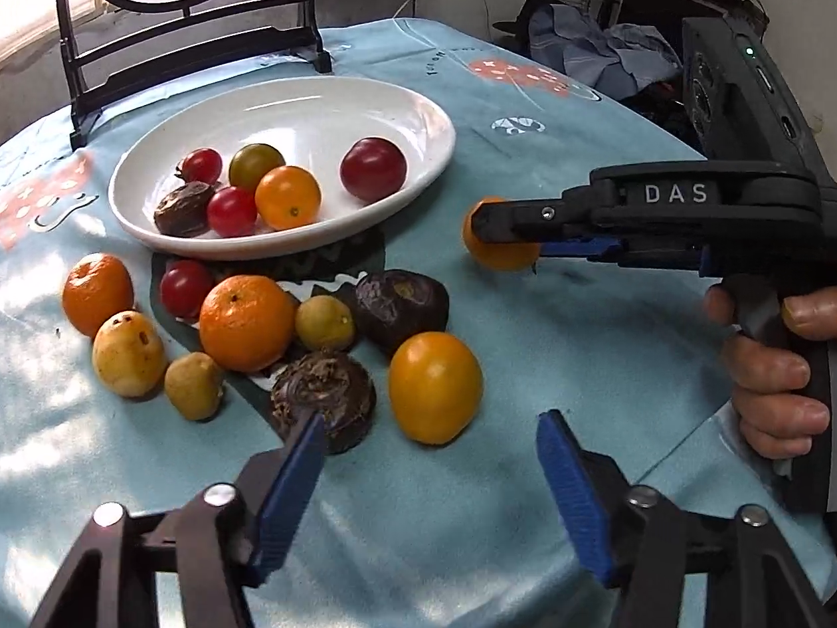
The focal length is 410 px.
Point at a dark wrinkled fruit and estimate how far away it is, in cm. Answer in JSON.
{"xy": [332, 385], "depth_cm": 15.1}
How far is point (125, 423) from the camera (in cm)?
14.5
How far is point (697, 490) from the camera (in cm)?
13.5
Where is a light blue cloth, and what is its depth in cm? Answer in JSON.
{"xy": [432, 613], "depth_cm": 11.2}
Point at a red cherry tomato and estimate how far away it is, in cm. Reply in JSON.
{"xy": [232, 207], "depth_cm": 20.4}
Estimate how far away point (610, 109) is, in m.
0.422
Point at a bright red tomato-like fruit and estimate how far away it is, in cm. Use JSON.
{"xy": [372, 169], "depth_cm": 22.2}
